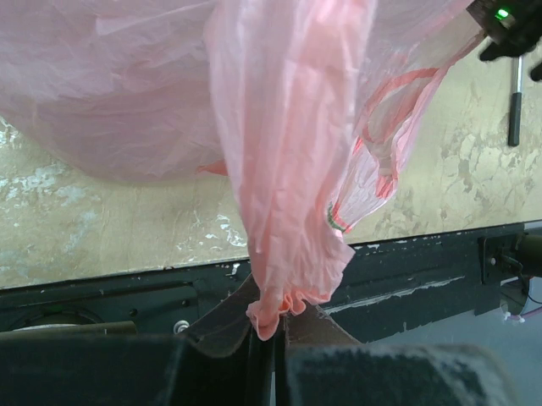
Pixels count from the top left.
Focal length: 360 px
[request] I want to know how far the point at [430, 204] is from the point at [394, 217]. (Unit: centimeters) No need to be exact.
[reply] 7 cm.
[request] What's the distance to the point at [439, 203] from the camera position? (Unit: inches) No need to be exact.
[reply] 18 in.
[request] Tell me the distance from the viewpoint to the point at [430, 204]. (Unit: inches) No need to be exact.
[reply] 18 in.
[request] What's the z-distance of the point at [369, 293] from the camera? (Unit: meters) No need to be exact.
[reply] 0.40 m.
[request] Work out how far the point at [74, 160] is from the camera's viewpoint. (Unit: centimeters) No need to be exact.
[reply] 27 cm.
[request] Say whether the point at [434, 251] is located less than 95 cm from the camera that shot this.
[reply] Yes.
